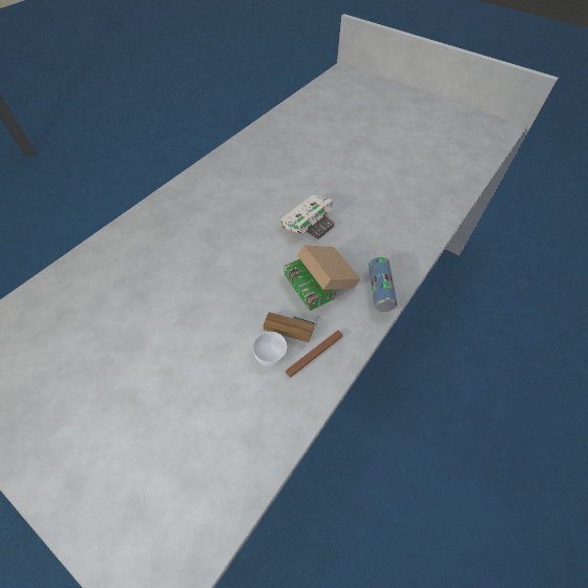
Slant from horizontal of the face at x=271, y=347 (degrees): 0 deg
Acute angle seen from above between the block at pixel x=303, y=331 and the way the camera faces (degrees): 73 deg
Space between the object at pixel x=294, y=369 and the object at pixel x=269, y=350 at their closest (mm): 24 millimetres
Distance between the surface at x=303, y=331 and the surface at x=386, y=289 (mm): 219 millimetres
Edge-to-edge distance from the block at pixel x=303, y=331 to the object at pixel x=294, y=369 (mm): 22 millimetres
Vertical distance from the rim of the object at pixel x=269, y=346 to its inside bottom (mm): 22 millimetres
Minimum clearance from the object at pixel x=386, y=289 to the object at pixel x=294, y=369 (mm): 105 millimetres
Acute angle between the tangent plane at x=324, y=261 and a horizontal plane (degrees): 31 deg
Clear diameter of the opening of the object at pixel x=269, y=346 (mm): 72 millimetres
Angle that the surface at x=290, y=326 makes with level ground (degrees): 1 deg
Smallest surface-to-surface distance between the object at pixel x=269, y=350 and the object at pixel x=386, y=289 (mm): 228 millimetres
